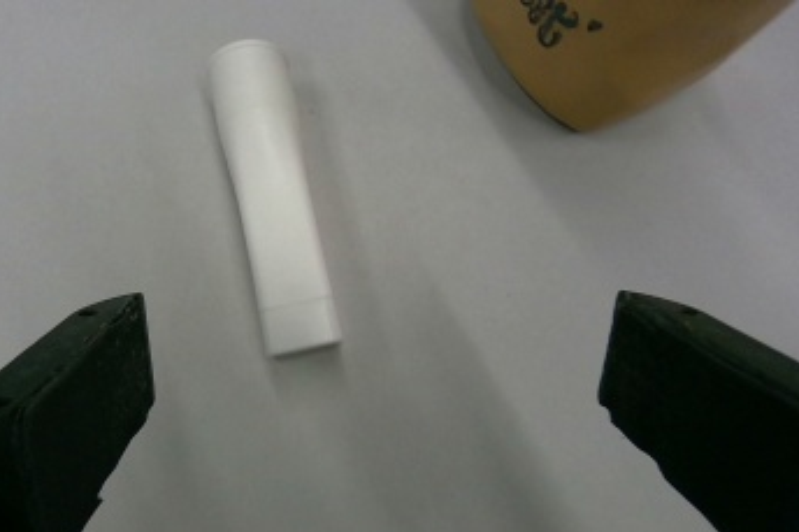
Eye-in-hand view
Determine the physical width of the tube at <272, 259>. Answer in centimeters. 2
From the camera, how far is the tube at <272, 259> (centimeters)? 14
